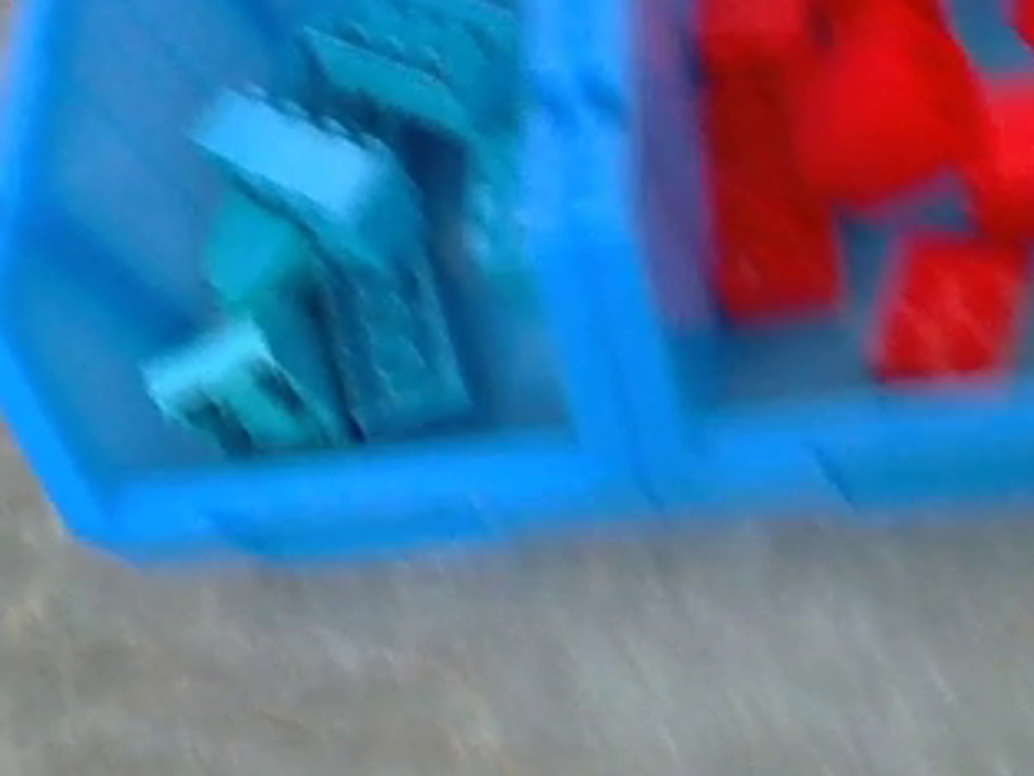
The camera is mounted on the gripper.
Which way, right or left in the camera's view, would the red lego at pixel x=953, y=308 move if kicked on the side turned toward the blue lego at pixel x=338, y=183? right
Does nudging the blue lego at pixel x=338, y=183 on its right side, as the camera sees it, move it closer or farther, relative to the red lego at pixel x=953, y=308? farther
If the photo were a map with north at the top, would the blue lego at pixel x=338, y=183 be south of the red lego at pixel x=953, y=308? no
